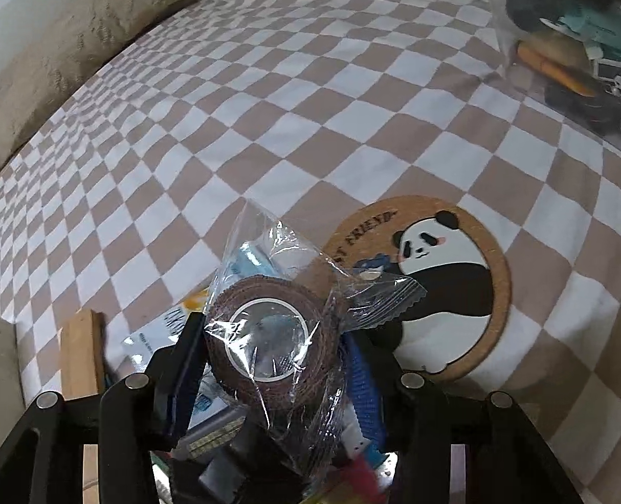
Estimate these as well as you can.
The spot at (296, 227) — depth (cm)?
18.3 cm
Give an estimate of the distance between the spot at (264, 98) and the spot at (320, 308). (in cm)
22.2 cm
The spot at (97, 218) nearer to the lens than the spot at (320, 308)? Reply YES or NO.
NO
Give the depth of the spot at (134, 302) relative to the camera. (in cm)
19.3 cm
between the spot at (239, 192) and the spot at (370, 484) which is further from camera
the spot at (239, 192)
